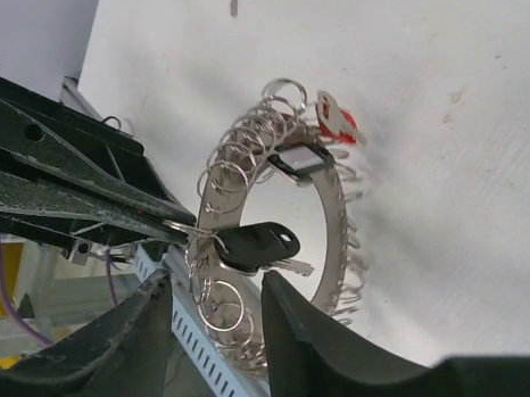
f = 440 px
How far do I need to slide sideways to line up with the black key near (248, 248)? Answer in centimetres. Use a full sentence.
The arm's lateral step to align the jaws with the black key near (248, 248) is 1.3 centimetres to the right.
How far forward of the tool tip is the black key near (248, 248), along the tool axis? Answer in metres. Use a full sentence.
The along-axis distance from the fingertips to the black key near (248, 248) works out to 0.033 metres.
